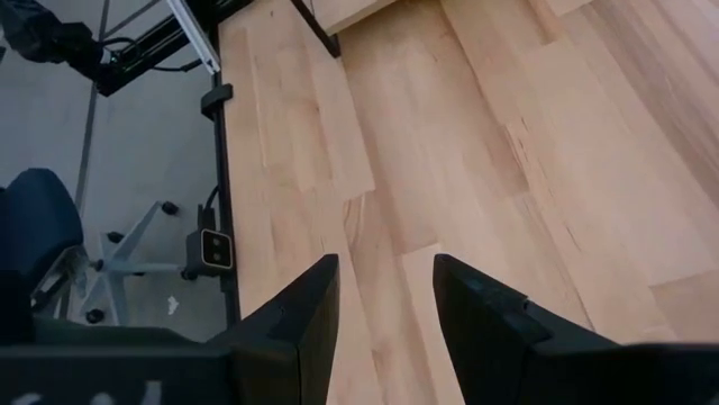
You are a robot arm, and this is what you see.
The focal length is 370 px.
(1) Checking: how far is the point at (x=99, y=189) from the point at (x=191, y=268)? (Unit: m) Answer in a sentence.
Solution: From the point at (x=99, y=189) to the point at (x=191, y=268) it is 2.143 m.
(2) the depth at the point at (x=191, y=268)? (Unit: m) Answer in a sentence.
Solution: Relative to the camera, the point at (x=191, y=268) sits at a depth of 0.402 m.
(3) Which object lies further away from the lens, the point at (x=99, y=189) or the point at (x=161, y=50)? Answer in a sentence.
Solution: Given the point at (x=99, y=189) and the point at (x=161, y=50), the farther one from the lens is the point at (x=99, y=189).
(4) depth of the point at (x=343, y=81) relative to the point at (x=670, y=303), how much more
(Unit: m) Answer in a sentence.
Solution: In this image, the point at (x=343, y=81) is behind the point at (x=670, y=303) by roughly 0.200 m.
